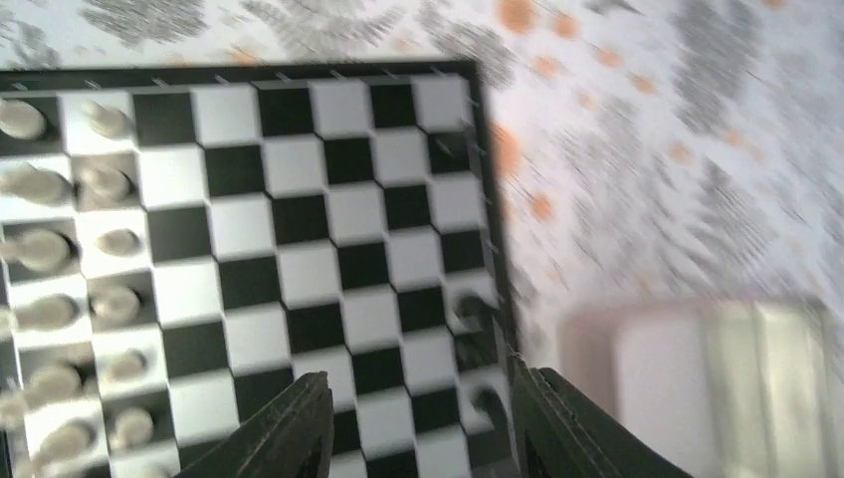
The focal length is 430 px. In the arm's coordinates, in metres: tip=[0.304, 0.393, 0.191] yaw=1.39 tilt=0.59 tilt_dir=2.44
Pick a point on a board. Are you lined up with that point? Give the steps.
Board: at (309, 209)
Spot straight below the gripper: (349, 317)
Gap right in the image ≈ -0.023 m
Gap up in the image ≈ 0.064 m
Image right, in the arm's axes = (cos(yaw), sin(yaw)) = (cos(1.39), sin(1.39)) = (0.180, 0.984)
Image up, in the arm's axes = (-sin(yaw), cos(yaw)) = (-0.984, 0.180)
Move = gap right × image right + gap up × image up = -0.023 × (0.180, 0.984) + 0.064 × (-0.984, 0.180) = (-0.067, -0.011) m
New position = tip + move = (0.304, 0.393) + (-0.067, -0.011) = (0.237, 0.382) m
Length of the move = √((-0.067)² + (-0.011)²) = 0.068 m
Lined up (within 0.02 m)? 0.068 ≥ 0.02, so no
